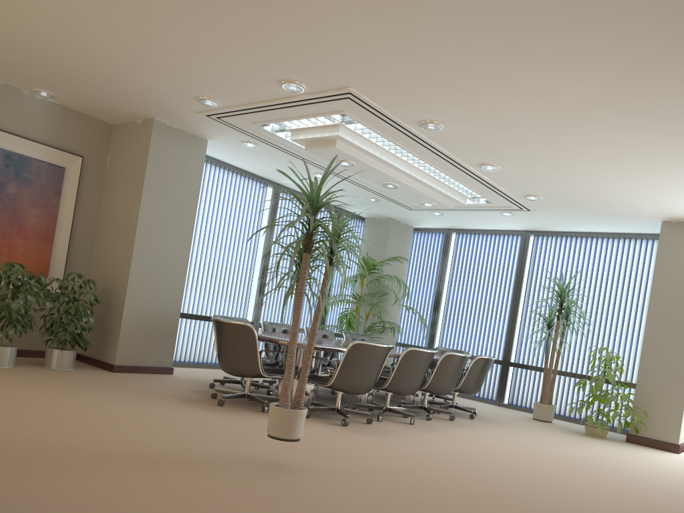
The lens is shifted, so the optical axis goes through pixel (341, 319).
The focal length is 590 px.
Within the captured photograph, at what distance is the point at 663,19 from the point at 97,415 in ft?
15.3

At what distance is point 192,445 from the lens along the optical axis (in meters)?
4.08

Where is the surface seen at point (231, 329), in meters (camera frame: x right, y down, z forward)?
(-1.08, 0.10, 5.73)

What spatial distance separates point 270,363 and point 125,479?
383cm

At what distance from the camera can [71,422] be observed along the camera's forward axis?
13.8 ft

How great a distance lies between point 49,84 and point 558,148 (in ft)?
17.7

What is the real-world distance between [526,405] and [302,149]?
5.72 metres

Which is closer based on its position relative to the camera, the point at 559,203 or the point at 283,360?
the point at 283,360

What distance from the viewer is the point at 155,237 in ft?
23.5

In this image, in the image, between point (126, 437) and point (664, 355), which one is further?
point (664, 355)

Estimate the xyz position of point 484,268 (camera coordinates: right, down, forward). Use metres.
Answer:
(2.57, -0.91, 10.61)

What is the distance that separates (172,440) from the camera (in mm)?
4142

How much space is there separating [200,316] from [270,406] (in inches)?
200

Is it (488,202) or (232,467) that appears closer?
(232,467)

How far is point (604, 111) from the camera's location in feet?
15.8

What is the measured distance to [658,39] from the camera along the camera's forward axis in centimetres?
364

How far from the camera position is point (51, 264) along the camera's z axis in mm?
7127

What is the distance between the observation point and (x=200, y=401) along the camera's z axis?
5.92 metres

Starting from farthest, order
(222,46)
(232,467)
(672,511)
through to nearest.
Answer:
(222,46)
(672,511)
(232,467)

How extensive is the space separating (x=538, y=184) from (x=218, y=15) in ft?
14.6

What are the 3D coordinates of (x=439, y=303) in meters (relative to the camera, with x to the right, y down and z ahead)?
(1.82, -0.29, 11.00)

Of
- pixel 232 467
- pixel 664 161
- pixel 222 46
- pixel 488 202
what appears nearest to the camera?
pixel 232 467

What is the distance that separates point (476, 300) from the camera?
10.7 metres
